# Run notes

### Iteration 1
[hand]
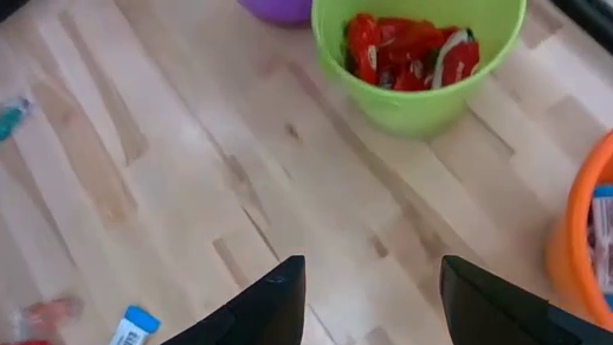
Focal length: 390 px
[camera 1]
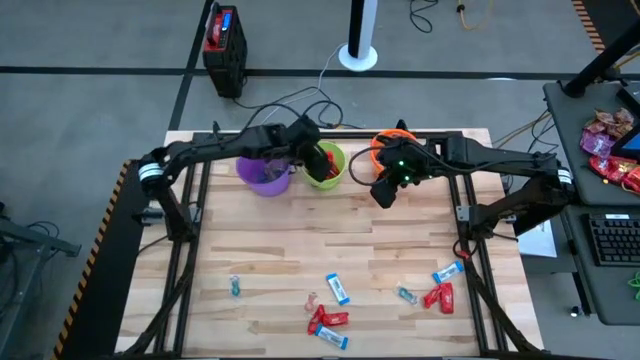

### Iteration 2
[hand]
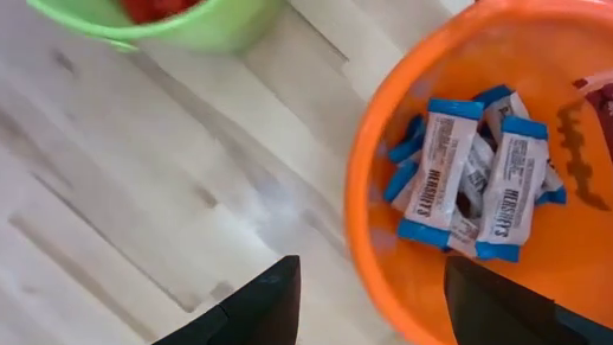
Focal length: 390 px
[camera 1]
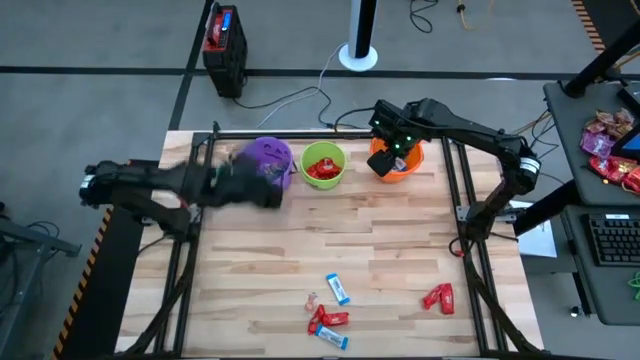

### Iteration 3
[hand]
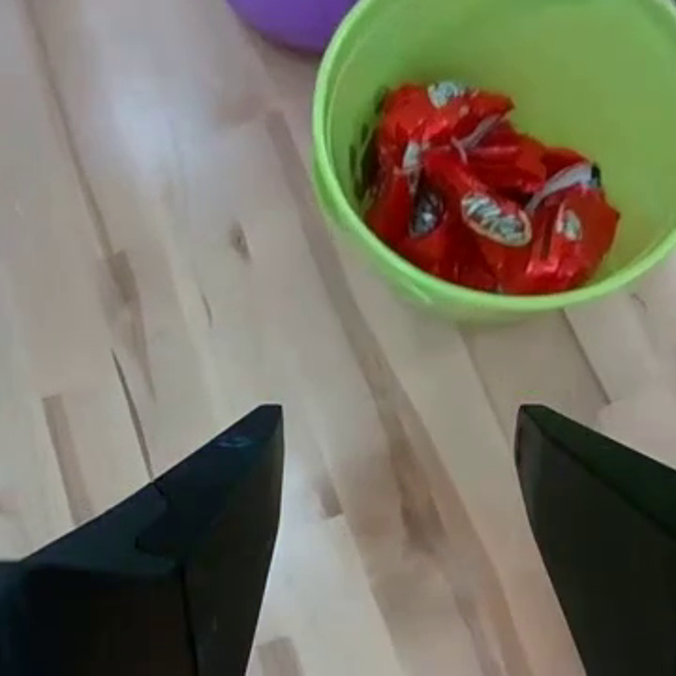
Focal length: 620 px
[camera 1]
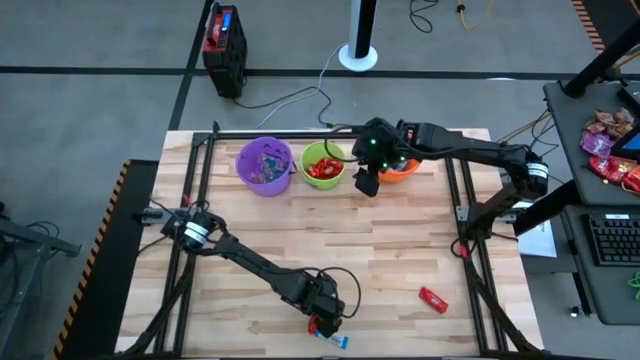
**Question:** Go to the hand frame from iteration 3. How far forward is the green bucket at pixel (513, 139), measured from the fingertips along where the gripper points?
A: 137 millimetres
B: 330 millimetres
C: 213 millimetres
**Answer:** C

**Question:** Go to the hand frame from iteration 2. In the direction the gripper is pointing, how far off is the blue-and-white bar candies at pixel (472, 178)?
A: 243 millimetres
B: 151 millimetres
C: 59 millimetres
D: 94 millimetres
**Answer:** B

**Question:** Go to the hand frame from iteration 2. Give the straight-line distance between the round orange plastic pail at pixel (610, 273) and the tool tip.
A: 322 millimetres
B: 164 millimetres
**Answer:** B

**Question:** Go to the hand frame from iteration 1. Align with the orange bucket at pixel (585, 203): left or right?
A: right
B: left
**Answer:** A

